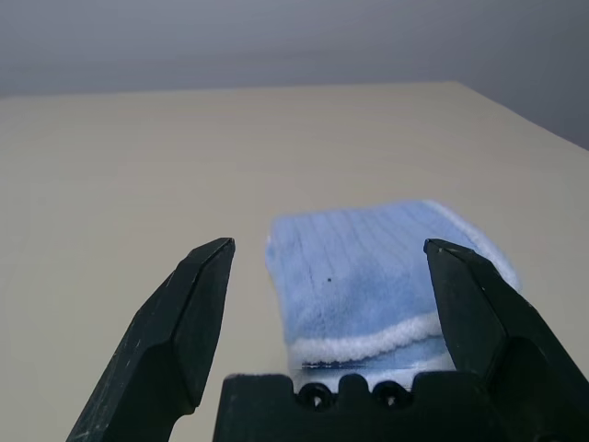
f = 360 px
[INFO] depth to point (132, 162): 0.502m
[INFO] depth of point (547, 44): 0.900m
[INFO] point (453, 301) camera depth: 0.104m
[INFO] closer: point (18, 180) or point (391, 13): point (18, 180)
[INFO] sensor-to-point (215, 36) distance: 0.891m
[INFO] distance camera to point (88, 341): 0.221m
